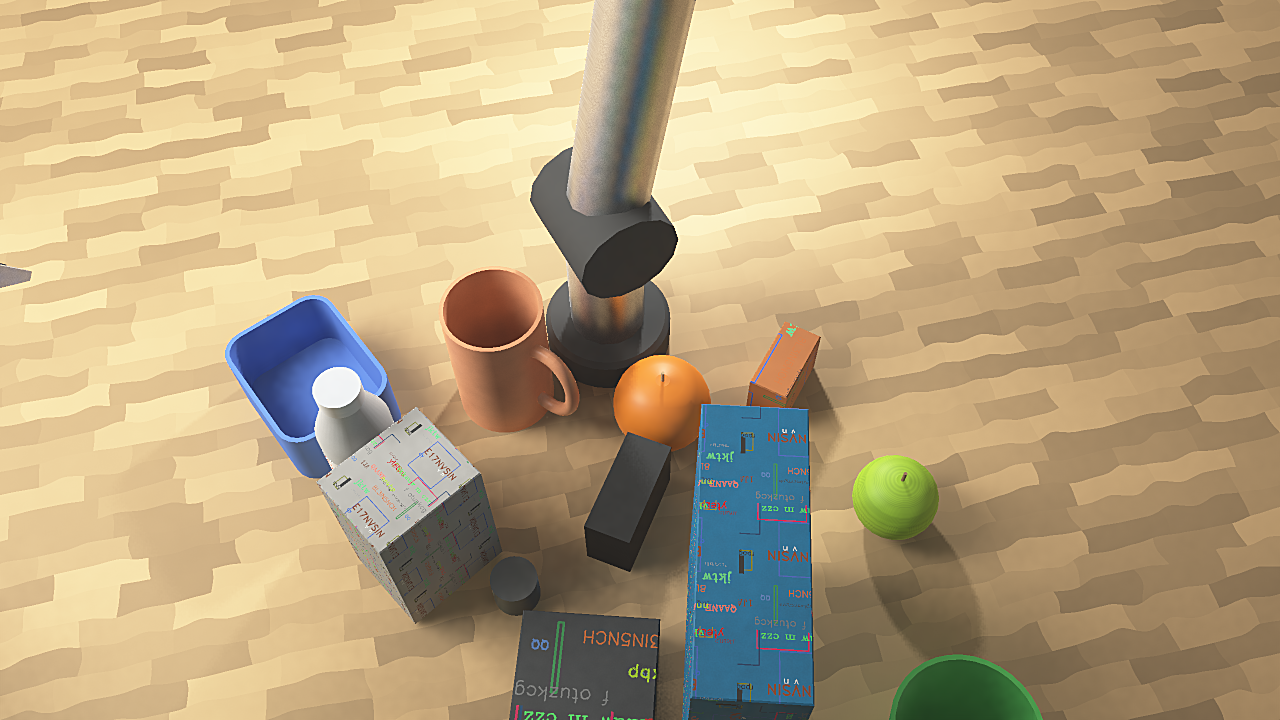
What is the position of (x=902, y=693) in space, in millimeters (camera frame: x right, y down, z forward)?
(151, 192, 654)

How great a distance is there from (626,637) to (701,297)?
30.6 cm

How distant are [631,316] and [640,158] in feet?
0.554

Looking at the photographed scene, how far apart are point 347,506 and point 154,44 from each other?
630 millimetres

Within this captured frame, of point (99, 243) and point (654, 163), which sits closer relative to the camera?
point (654, 163)

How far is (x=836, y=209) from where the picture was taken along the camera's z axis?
981 millimetres

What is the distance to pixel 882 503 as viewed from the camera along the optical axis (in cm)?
78.0

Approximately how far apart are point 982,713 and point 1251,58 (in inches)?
28.86

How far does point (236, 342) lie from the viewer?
845mm

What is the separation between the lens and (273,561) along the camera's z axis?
0.811 m

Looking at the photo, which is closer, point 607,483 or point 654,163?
point 654,163

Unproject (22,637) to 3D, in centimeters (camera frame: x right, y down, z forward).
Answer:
(-42.5, 19.1, 78.2)

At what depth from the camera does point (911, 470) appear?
2.583ft

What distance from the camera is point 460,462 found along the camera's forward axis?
2.333ft

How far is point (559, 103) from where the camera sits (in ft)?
3.444

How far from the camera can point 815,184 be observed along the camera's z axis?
99.6 centimetres

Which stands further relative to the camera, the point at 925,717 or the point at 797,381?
the point at 797,381
